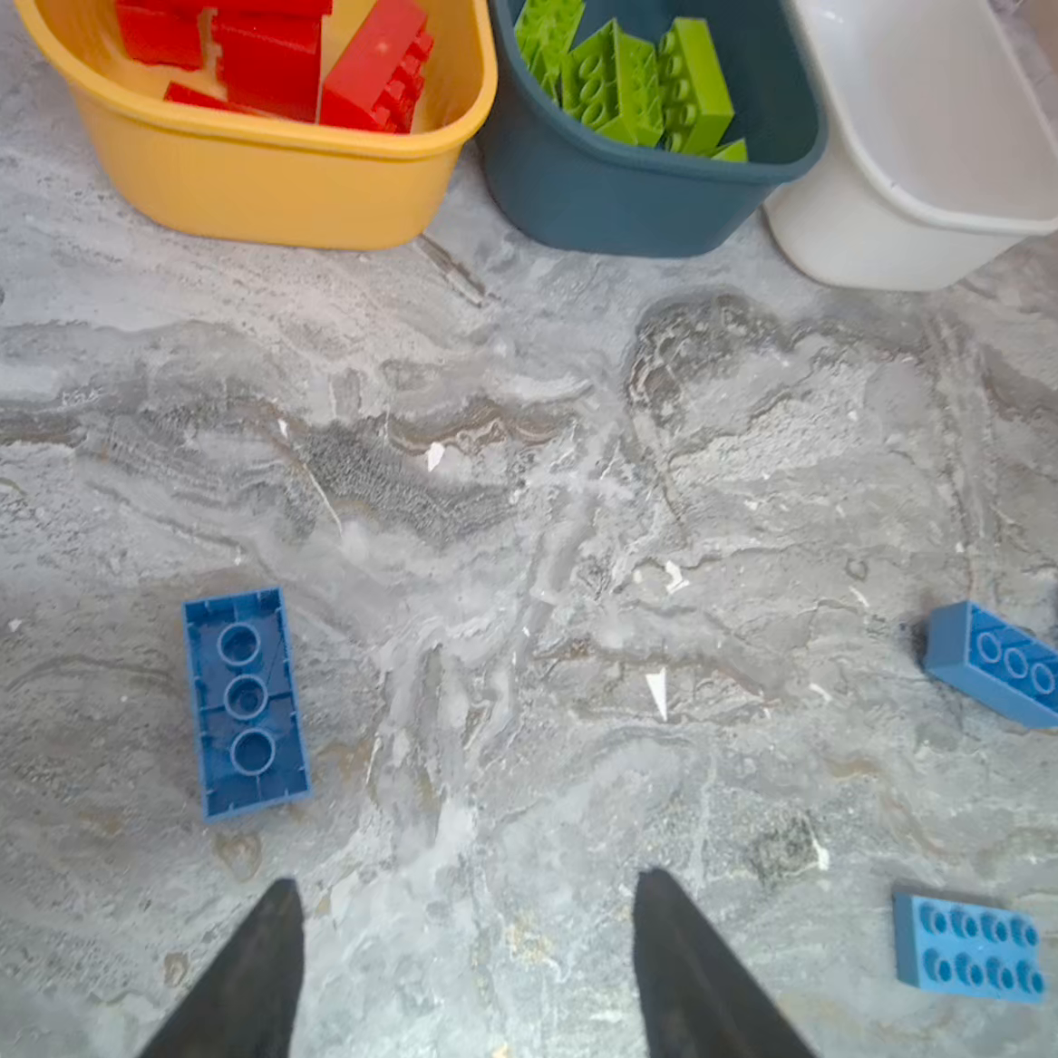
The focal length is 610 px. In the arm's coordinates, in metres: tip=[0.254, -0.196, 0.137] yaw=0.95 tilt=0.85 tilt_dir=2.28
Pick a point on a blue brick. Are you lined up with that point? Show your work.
Blue brick: pixel (235, 628)
Where the gripper would land, going straight down: (374, 840)
Offset right in the image ≈ -0.051 m
Offset up in the image ≈ 0.061 m
Image right, in the arm's axes = (cos(yaw), sin(yaw)) = (cos(0.95), sin(0.95)) = (0.582, 0.813)
Image up, in the arm's axes = (-sin(yaw), cos(yaw)) = (-0.813, 0.582)
Move = offset right × image right + offset up × image up = -0.051 × (0.582, 0.813) + 0.061 × (-0.813, 0.582) = (-0.079, -0.006) m
New position = tip + move = (0.254, -0.196) + (-0.079, -0.006) = (0.175, -0.202) m
Length of the move = √((-0.079)² + (-0.006)²) = 0.079 m
Lined up (within 0.02 m)? 0.079 ≥ 0.02, so no
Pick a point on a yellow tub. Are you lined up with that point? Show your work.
Yellow tub: pixel (223, 175)
Where the gripper would land, going straight down: (374, 840)
Offset right in the image ≈ -0.070 m
Offset up in the image ≈ 0.209 m
Image right, in the arm's axes = (cos(yaw), sin(yaw)) = (cos(0.95), sin(0.95)) = (0.582, 0.813)
Image up, in the arm's axes = (-sin(yaw), cos(yaw)) = (-0.813, 0.582)
Move = offset right × image right + offset up × image up = -0.070 × (0.582, 0.813) + 0.209 × (-0.813, 0.582) = (-0.211, 0.065) m
New position = tip + move = (0.254, -0.196) + (-0.211, 0.065) = (0.043, -0.131) m
Length of the move = √((-0.211)² + 0.065²) = 0.221 m
Lined up (within 0.02 m)? 0.221 ≥ 0.02, so no
